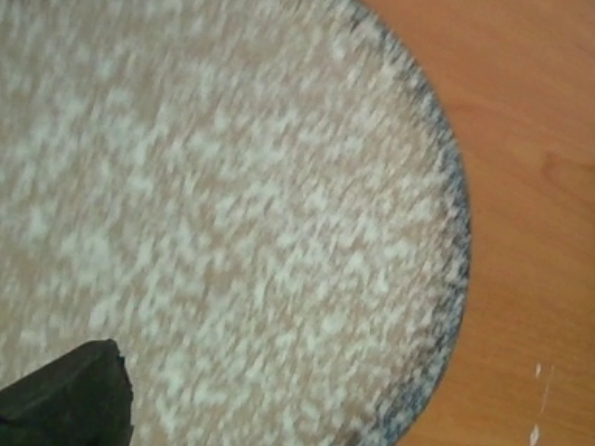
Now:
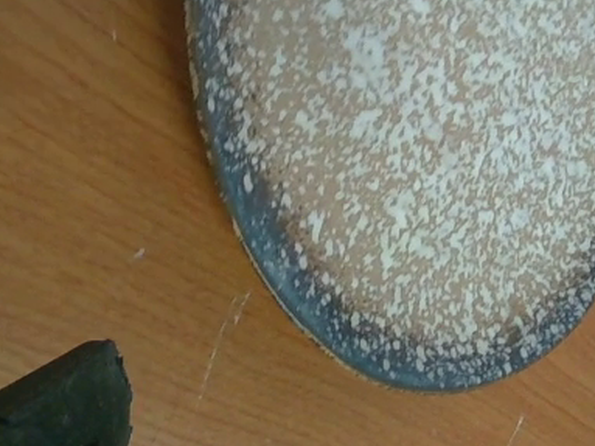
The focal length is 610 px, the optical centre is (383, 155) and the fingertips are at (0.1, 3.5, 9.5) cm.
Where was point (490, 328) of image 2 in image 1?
[321, 441]
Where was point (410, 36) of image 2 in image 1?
[137, 216]
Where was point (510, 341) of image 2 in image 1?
out of view
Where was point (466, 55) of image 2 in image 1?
[212, 204]
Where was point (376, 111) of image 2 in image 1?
[114, 295]
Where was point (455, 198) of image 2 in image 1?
[240, 335]
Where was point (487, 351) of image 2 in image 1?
out of view
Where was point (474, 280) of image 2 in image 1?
[290, 402]
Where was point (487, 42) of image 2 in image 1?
[235, 183]
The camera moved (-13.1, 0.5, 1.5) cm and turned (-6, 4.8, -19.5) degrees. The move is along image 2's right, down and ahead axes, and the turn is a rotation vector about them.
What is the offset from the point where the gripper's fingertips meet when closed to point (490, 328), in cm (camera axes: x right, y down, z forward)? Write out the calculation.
Match in image 1: (321, 441)
Lens distortion: small
With the camera's turn undone = (321, 441) rotated by (6, -4.8, 19.5) degrees = (193, 328)
Parallax in x = 193 - 490 = -297 px
Pixels from centre = 193 - 383 = -190 px
Depth = (focal length * move right - pixels from centre * move ahead) / parallax = (610 * (-13.1) - (-190) * 1.5) / (-297) = (-7991 - (-285)) / (-297) = -7706 / (-297) = 25.9 cm
Right of the camera = (x - centre x) * depth / focal length = (490 - 383) * 25.9 / 610 = 4.5 cm
Down from the camera = (y - centre y) * depth / focal length = (328 - 155) * 25.9 / 610 = 7.3 cm
Offset = (right, down, depth) - fingertips = (4.5, 7.3, 25.9) - (0.1, 3.5, 9.5) = (4.4, 3.8, 16.4) cm
Between the fingers? no
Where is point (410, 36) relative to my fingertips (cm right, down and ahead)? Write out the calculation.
Match in image 1: (137, 216)
Lens distortion: small
With the camera's turn undone = (137, 216) rotated by (6, -4.8, 19.5) degrees = (80, 56)
Parallax in x = 80 - 410 = -330 px
Pixels from centre = 80 - 383 = -303 px
Depth = (focal length * move right - pixels from centre * move ahead) / parallax = (610 * (-13.1) - (-303) * 1.5) / (-330) = (-7991 - (-454.5)) / (-330) = -7536.5 / (-330) = 22.8 cm
Right of the camera = (x - centre x) * depth / focal length = (410 - 383) * 22.8 / 610 = 1.0 cm
Down from the camera = (y - centre y) * depth / focal length = (36 - 155) * 22.8 / 610 = -4.4 cm
Offset = (right, down, depth) - fingertips = (1.0, -4.4, 22.8) - (0.1, 3.5, 9.5) = (0.9, -7.9, 13.3) cm
Between the fingers? no
